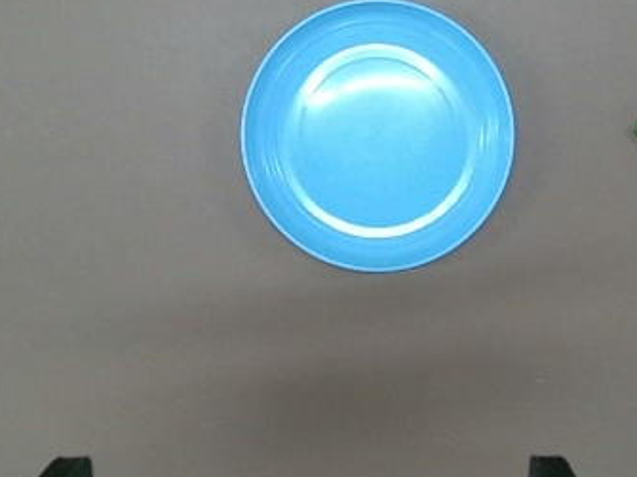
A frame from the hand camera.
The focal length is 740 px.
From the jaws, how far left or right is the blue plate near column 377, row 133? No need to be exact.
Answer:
Best guess: 2 cm to the right.
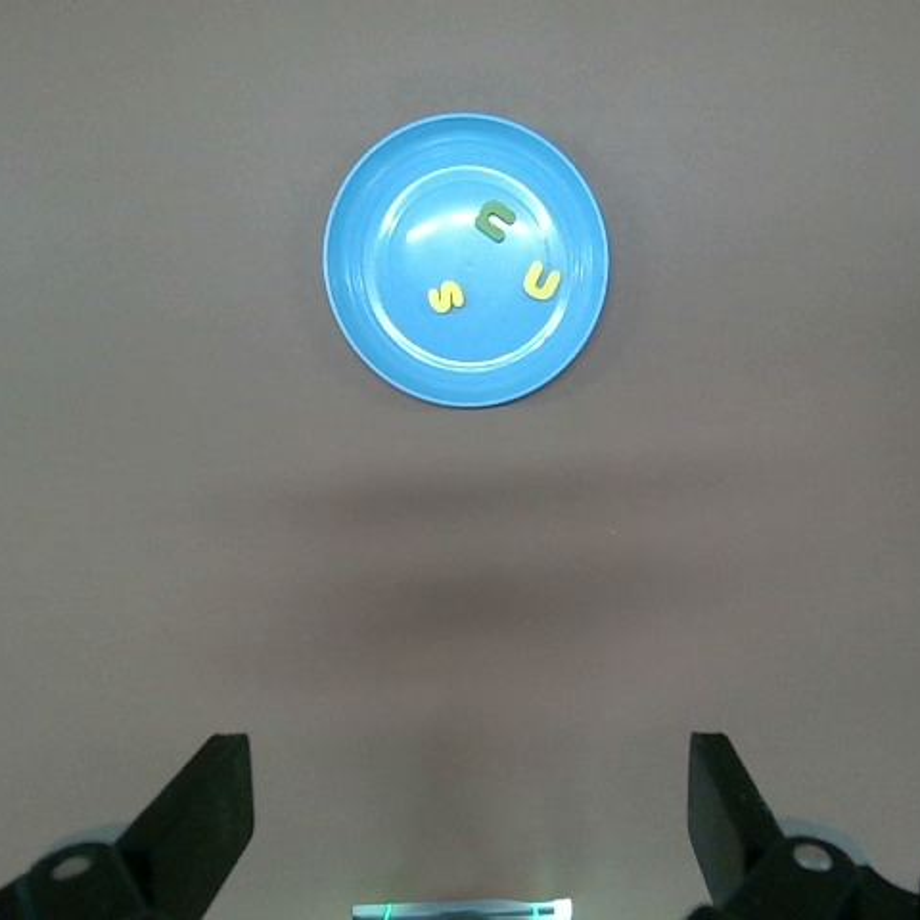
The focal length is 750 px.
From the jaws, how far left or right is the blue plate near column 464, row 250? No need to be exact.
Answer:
Best guess: 3 cm to the left.
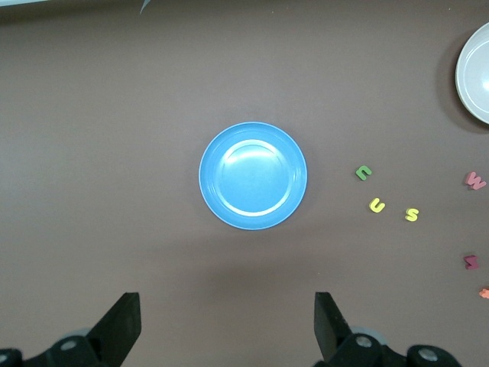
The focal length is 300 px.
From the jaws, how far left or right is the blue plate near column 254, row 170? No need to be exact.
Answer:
Best guess: 2 cm to the right.
